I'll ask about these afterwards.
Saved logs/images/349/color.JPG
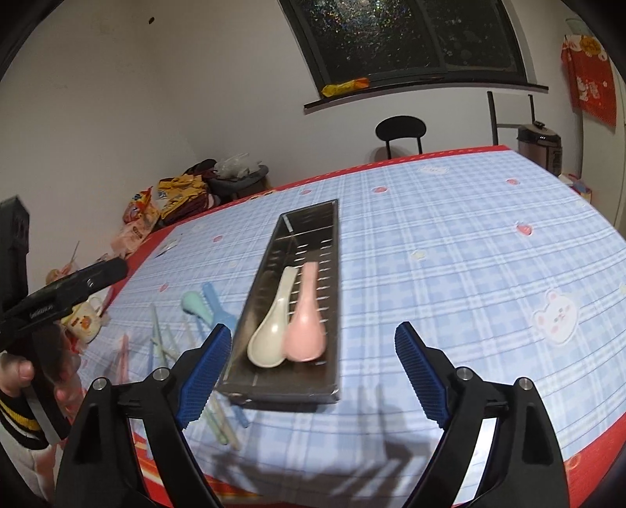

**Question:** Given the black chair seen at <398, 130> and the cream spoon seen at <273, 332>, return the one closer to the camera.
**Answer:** The cream spoon

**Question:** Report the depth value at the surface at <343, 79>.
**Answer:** 103.6 centimeters

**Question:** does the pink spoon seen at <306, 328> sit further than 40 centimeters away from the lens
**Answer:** No

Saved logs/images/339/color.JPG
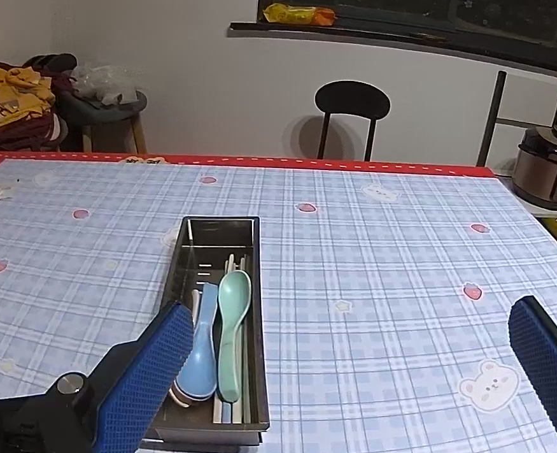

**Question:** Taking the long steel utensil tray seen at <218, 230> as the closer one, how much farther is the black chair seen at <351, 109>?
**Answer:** 72.3 centimeters

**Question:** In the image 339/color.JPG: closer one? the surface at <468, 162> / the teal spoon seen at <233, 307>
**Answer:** The teal spoon seen at <233, 307>

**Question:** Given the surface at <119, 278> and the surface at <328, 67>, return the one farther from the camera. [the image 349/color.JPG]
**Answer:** The surface at <328, 67>

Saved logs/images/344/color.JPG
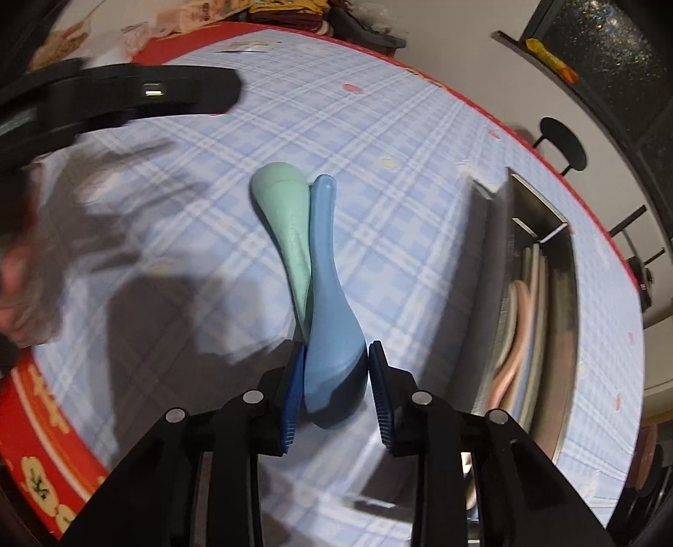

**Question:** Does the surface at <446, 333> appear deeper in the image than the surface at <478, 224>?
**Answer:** No

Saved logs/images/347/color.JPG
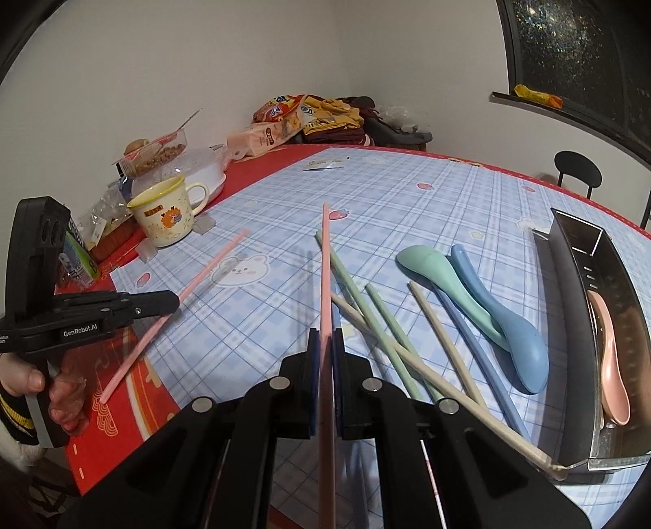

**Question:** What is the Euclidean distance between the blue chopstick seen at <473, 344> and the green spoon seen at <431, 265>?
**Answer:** 7.5 centimeters

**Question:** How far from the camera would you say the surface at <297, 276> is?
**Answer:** 23.5 centimeters

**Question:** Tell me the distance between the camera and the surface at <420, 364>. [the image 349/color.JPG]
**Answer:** 8.0 centimeters

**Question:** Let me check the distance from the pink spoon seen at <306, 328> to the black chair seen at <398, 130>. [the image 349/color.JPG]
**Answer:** 105.1 centimeters

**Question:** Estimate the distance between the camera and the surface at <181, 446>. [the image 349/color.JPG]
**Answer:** 4.1 centimeters

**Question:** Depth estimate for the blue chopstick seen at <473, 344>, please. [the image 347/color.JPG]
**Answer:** 14.6 centimeters

